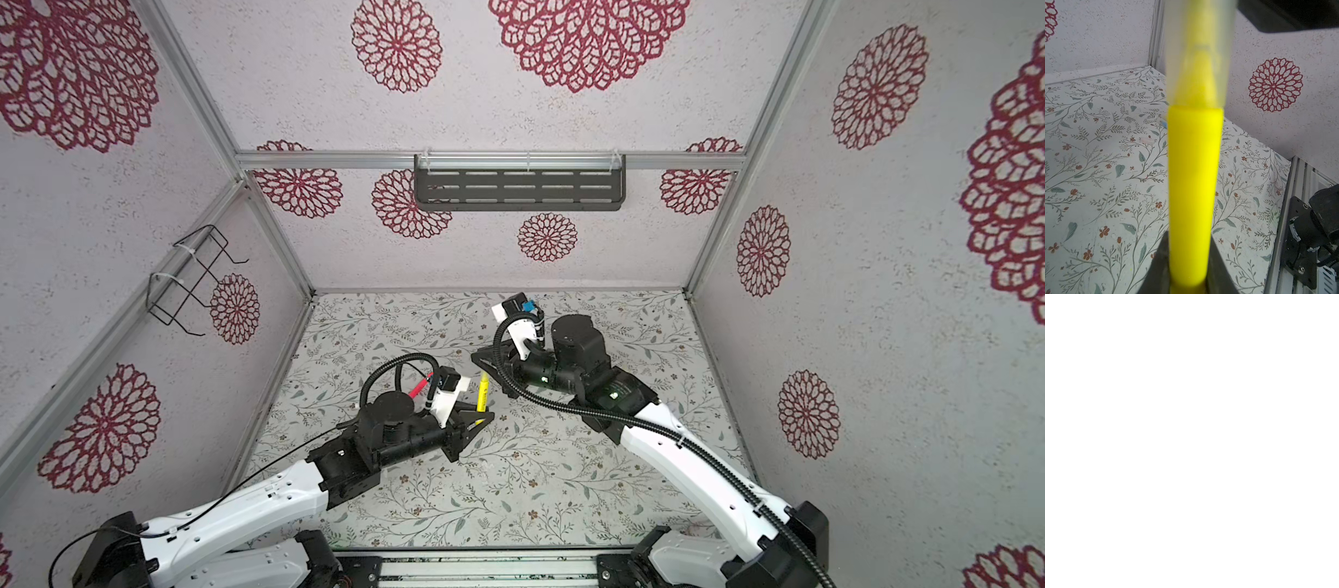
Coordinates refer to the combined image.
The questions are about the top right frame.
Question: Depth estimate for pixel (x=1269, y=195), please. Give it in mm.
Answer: 457 mm.

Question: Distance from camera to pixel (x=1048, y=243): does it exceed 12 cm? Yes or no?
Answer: Yes.

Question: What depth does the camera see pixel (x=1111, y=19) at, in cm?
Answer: 55.4 cm.

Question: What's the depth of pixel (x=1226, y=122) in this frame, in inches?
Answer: 25.3 in.

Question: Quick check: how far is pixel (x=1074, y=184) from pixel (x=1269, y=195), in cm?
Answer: 46.4 cm.

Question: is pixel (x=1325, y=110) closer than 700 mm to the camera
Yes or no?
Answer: Yes.

